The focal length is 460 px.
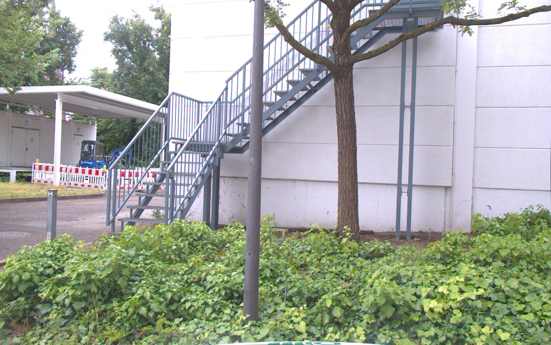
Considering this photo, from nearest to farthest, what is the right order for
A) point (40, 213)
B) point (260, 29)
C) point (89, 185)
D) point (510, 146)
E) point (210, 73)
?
point (260, 29), point (510, 146), point (210, 73), point (40, 213), point (89, 185)

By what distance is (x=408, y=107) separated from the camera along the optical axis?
8.73 m

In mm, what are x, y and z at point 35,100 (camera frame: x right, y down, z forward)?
(-13699, -3672, 25987)

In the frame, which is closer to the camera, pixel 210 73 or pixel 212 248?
pixel 212 248

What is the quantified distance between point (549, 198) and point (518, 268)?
6.03 m

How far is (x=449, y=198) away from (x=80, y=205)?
12.3m

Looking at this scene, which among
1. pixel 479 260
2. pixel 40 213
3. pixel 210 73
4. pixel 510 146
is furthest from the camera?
pixel 40 213

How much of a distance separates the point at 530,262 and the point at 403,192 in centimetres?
500

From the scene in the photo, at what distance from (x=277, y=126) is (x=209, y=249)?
488 cm

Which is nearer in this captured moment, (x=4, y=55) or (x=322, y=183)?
(x=322, y=183)

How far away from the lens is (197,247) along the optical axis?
6.18 meters

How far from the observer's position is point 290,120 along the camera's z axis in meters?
10.0

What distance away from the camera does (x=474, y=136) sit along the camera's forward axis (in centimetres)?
913

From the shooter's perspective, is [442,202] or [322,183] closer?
[442,202]

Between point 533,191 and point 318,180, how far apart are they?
4.14m

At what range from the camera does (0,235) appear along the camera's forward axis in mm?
8820

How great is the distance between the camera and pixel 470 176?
9109mm

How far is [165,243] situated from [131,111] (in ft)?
84.9

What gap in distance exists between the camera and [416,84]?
8.57 metres

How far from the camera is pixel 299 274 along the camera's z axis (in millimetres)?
4486

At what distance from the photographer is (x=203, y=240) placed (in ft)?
20.8

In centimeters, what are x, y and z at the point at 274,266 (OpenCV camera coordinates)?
(-5, 85, 428)

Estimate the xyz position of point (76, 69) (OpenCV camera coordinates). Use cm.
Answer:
(-2204, -1029, 5017)
